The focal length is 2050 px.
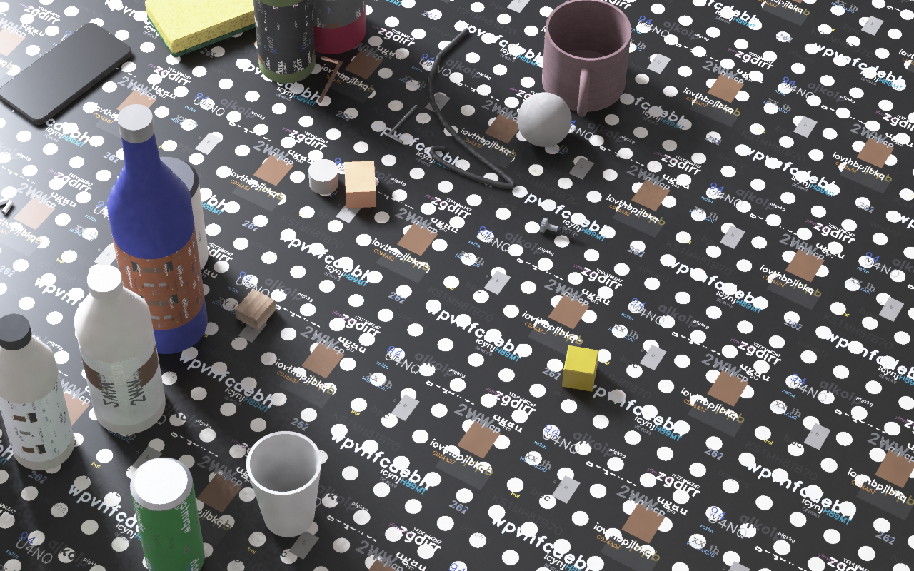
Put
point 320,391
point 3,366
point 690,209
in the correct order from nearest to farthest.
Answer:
point 3,366 → point 320,391 → point 690,209

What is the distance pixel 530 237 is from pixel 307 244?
0.226 m

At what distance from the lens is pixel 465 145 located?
2151 millimetres

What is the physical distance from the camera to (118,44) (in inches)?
87.65

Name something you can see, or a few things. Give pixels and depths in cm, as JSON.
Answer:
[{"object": "ball", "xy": [544, 119], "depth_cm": 211.5}, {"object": "block", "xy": [255, 309], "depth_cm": 200.4}]

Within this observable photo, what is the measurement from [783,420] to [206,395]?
551 mm

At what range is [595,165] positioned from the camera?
84.41 inches

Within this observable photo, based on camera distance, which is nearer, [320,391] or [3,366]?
[3,366]

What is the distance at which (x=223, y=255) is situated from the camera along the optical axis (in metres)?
2.065

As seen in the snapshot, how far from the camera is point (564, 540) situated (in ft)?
6.143

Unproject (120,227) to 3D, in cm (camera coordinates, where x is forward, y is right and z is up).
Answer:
(184.7, -30.3, 5.2)

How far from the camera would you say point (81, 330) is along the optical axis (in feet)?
6.000

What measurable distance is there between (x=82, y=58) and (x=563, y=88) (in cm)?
51.8

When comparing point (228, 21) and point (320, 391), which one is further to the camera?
point (228, 21)

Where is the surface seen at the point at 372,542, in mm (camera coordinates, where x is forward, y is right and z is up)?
(1869, -77, -233)

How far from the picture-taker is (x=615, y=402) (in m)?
1.965

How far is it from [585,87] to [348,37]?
0.277 metres

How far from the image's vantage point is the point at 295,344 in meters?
2.000
